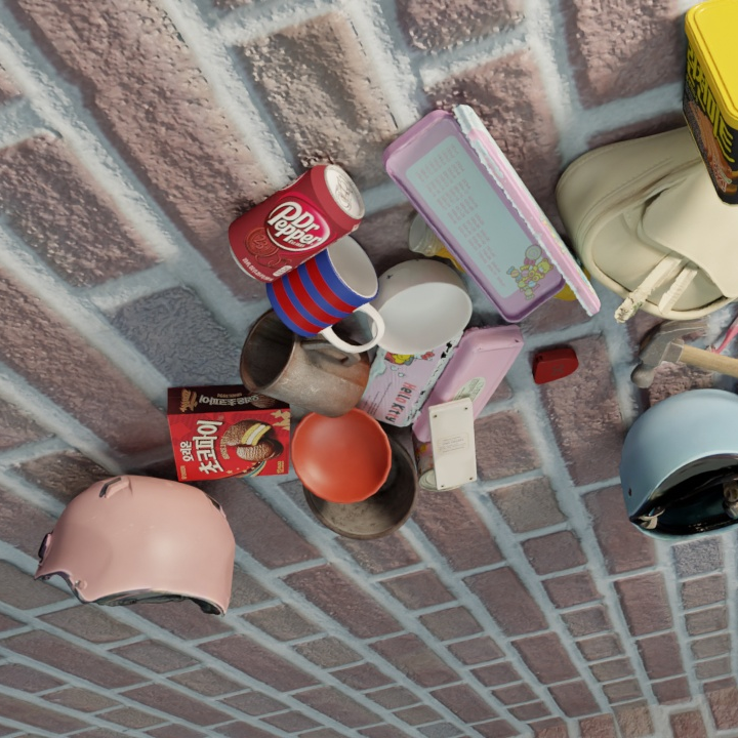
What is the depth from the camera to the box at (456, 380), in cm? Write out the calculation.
Edge pixels: (359, 408), (520, 328)
Real span parallel to the image plane ≈ 20.3 cm
Span in the image = √((520 − 359)² + (408 − 328)²) = 180 px
Focal length ≈ 940 px
Distance from the camera = focal length × real span ÷ span in the image = 940 × 20.3 ÷ 180 = 106.0 cm
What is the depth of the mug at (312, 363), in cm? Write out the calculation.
Edge pixels: (244, 340), (362, 395)
Real span parallel to the image plane ≈ 13.3 cm
Span in the image = √((362 − 244)² + (395 − 340)²) = 130 px
Distance from the camera = focal length × real span ÷ span in the image = 940 × 13.3 ÷ 130 = 96.2 cm
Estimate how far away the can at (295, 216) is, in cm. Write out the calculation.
Edge pixels: (237, 265), (355, 184)
Real span parallel to the image plane ≈ 12.4 cm
Span in the image = √((355 − 237)² + (265 − 184)²) = 143 px
Distance from the camera = focal length × real span ÷ span in the image = 940 × 12.4 ÷ 143 = 81.5 cm
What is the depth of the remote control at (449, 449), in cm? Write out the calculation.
Edge pixels: (450, 401), (457, 488)
Real span parallel to the image plane ≈ 10.2 cm
Span in the image = √((457 − 450)² + (488 − 401)²) = 87 px
Distance from the camera = focal length × real span ÷ span in the image = 940 × 10.2 ÷ 87 = 110.2 cm
